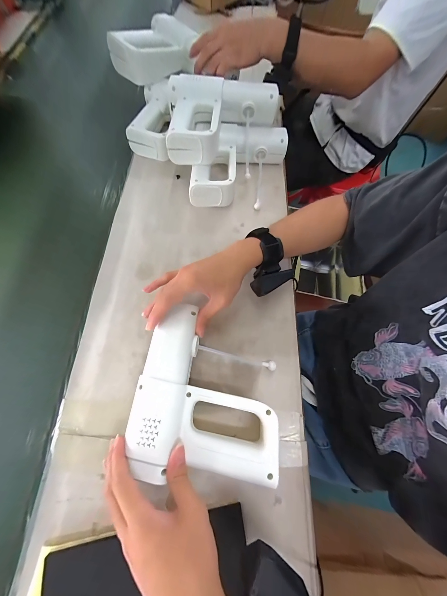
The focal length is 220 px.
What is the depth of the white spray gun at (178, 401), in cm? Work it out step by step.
Endpoints: (195, 306), (195, 468)
True span ≈ 21.7 cm
Span in pixels = 468 − 306 = 162 px
Distance from the camera = focal length × true span ÷ span in pixels = 220 × 21.7 ÷ 162 = 29.5 cm
